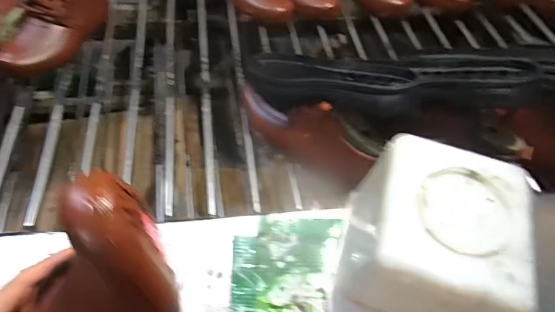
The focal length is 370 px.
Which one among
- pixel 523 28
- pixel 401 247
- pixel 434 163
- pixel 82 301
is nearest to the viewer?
pixel 82 301

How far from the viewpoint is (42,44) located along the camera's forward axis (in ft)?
2.201

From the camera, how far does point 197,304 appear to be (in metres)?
0.429

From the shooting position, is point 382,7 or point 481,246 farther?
point 382,7

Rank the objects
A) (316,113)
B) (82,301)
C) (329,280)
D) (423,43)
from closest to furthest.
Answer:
(82,301), (329,280), (316,113), (423,43)

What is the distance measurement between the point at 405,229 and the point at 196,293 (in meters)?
0.257

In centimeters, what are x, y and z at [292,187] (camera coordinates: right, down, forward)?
(2.1, 5.1, 58.2)

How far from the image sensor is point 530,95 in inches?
21.03

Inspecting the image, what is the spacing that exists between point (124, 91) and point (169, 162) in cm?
26.2

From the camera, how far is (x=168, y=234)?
47.4cm

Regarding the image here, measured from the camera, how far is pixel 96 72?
722 millimetres

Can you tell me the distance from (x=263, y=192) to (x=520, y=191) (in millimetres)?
323

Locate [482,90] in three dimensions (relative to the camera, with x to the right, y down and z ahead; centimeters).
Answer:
(26.7, -8.6, 51.9)

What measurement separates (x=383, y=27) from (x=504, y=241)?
658mm

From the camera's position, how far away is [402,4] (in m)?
0.868

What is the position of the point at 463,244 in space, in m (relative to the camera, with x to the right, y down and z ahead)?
(0.159, 0.077, 0.332)

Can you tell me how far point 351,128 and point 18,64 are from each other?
619 millimetres

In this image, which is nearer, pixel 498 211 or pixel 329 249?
pixel 498 211

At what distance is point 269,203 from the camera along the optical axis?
565 millimetres

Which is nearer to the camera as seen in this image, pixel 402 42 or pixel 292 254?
pixel 292 254

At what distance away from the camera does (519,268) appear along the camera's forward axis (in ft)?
1.056

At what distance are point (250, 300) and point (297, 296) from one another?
0.057 m

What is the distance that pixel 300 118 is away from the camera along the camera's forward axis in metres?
0.549
